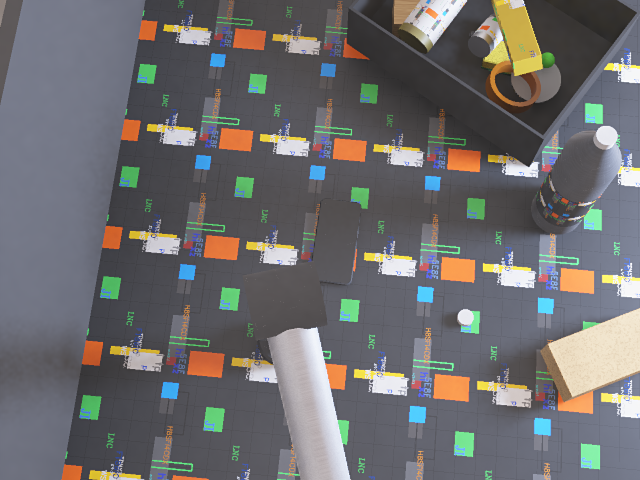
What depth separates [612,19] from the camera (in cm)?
174.9

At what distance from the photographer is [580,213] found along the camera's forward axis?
159.5 centimetres

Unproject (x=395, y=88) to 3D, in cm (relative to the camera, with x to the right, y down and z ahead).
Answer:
(13.5, -27.2, 177.8)

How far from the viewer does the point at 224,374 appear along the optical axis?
63.52 inches

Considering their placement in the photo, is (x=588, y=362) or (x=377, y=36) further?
(x=377, y=36)

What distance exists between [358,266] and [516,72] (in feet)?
1.363

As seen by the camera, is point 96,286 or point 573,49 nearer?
point 96,286

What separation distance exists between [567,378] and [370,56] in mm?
664

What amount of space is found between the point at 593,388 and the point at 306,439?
2.473 feet

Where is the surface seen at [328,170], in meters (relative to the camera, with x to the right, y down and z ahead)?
(0.015, -0.121, 1.727)

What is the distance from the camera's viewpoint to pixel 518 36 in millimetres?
1641

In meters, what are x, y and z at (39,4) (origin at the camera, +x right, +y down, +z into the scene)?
(-0.352, -0.296, 1.245)

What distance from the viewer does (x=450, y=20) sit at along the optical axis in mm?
1708

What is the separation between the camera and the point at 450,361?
5.320 feet

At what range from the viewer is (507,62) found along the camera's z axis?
171.9 cm

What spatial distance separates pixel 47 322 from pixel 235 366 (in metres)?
0.339

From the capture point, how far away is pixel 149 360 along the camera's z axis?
1.620 m

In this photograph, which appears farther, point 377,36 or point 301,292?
point 377,36

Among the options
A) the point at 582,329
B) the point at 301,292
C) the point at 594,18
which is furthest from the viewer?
the point at 594,18

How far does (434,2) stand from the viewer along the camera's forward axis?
5.538 ft

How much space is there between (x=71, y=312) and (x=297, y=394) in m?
0.701

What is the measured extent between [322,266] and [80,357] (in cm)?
42.2

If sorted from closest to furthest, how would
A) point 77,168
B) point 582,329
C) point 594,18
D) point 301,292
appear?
point 301,292 → point 77,168 → point 582,329 → point 594,18
